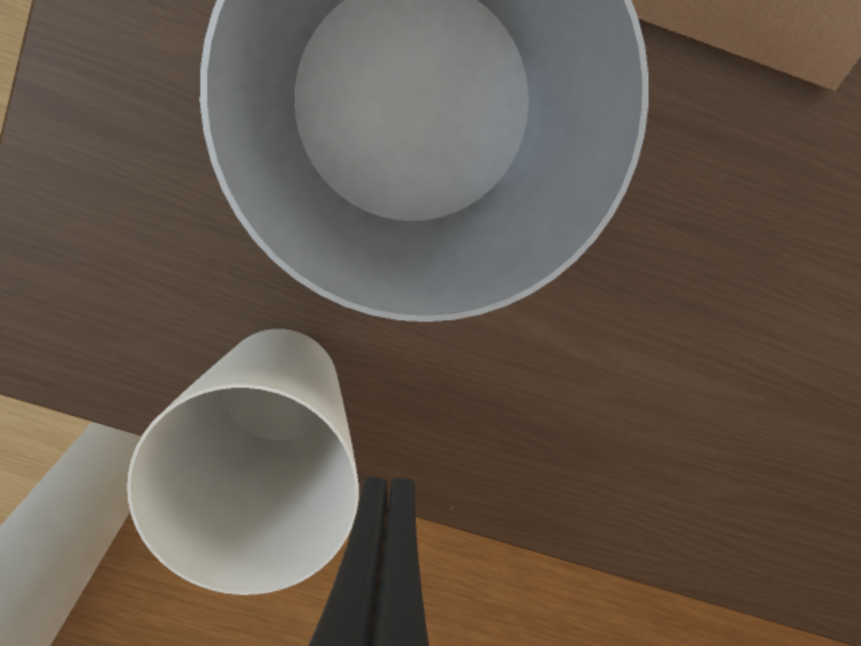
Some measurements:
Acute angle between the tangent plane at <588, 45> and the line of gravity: 9 deg
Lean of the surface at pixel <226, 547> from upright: 6 deg
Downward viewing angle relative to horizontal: 75 deg
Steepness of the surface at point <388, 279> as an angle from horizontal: 81 deg
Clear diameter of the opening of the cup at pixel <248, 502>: 3.2 inches
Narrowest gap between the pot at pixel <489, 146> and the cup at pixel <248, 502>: 1.5 inches
